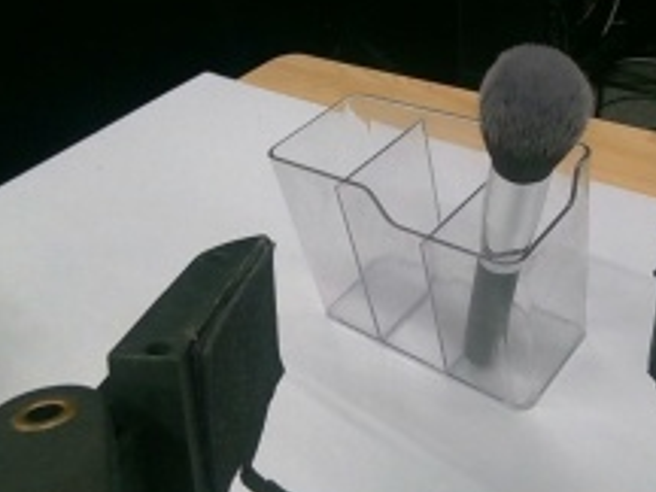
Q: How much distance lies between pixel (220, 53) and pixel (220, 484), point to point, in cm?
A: That's roughly 139.6 cm.
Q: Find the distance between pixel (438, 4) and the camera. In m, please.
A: It's roughly 1.773 m from the lens.
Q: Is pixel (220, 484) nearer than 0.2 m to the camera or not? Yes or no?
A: Yes
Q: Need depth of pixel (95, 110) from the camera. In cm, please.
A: Around 122.6 cm.
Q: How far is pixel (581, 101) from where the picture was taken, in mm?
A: Depth: 171 mm.
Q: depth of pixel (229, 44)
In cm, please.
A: 140.9 cm, roughly.
